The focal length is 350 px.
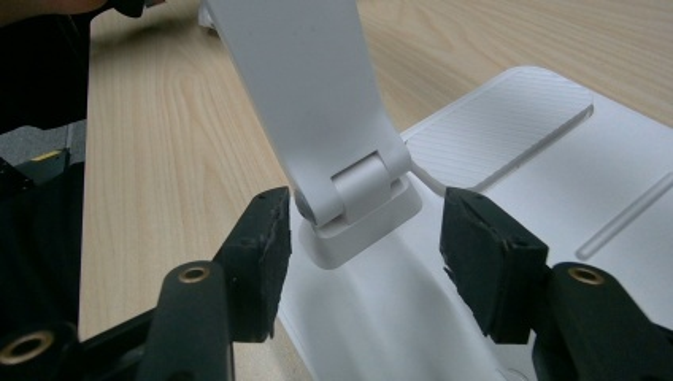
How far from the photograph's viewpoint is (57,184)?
0.277 m

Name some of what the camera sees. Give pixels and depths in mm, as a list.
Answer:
- hinge (357, 191): 106 mm

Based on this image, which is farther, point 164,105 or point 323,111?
point 164,105

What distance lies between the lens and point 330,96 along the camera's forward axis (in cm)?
9.6

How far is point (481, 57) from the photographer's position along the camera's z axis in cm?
21.6

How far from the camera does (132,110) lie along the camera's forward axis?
0.235m

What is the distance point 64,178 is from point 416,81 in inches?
11.35

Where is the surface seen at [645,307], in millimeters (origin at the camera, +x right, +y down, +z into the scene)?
(90, 34, 100)

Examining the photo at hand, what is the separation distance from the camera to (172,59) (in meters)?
0.275

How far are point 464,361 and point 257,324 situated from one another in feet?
0.205

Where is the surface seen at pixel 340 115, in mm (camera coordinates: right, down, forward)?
(1, -21, 99)

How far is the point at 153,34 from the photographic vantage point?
1.028 ft

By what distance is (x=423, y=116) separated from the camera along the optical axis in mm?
189

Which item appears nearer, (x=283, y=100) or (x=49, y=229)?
(x=283, y=100)

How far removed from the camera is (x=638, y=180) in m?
0.125

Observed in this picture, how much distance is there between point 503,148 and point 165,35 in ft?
0.990

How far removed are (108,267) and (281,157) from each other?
11.3cm

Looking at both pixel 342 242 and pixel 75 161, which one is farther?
pixel 75 161
